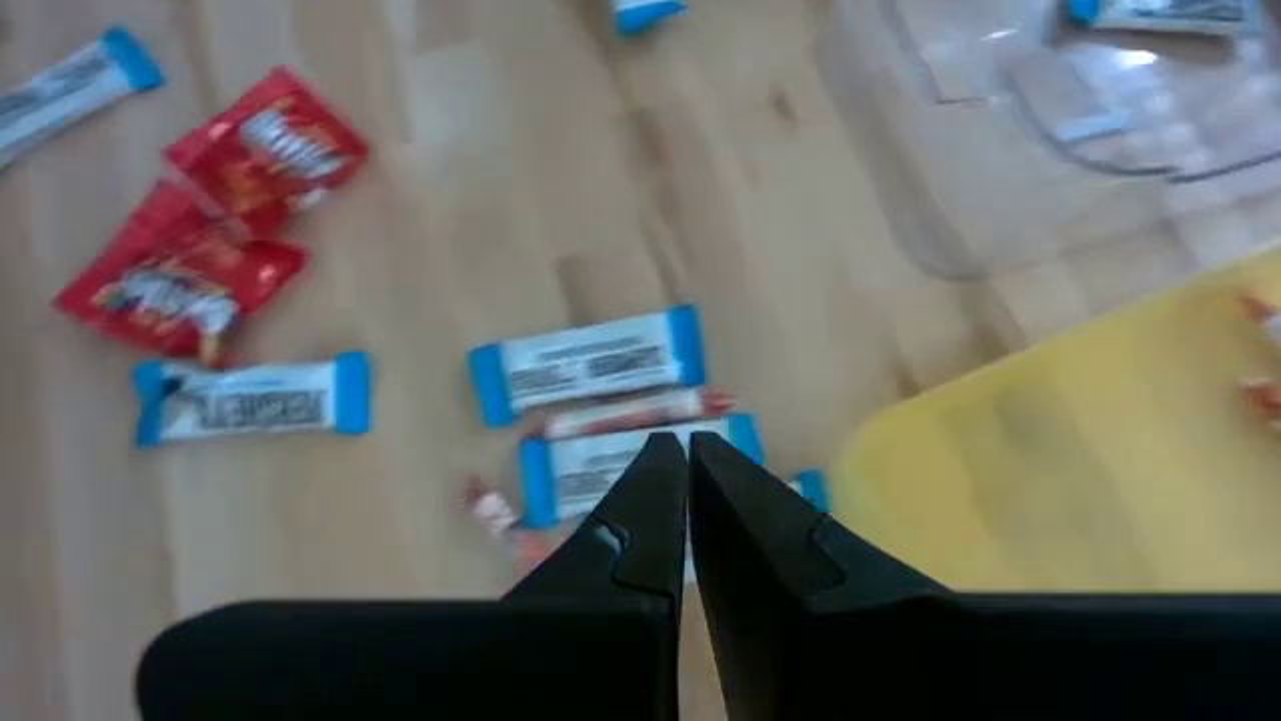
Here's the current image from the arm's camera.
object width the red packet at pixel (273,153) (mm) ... 68
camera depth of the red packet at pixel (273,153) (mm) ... 295
